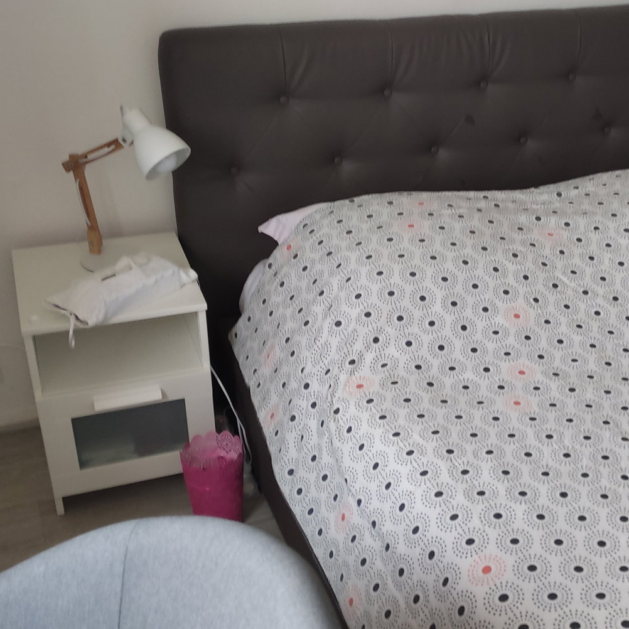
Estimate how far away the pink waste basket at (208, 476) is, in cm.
239.0
